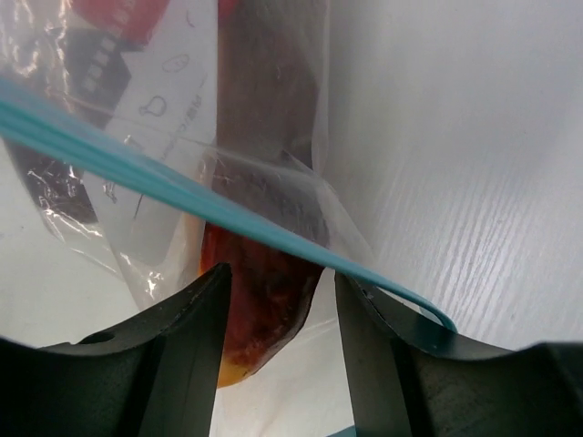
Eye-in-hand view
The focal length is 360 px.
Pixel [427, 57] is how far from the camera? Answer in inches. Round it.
7 in

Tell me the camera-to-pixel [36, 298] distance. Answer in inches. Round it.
11 in

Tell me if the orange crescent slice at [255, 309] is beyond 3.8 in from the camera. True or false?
True

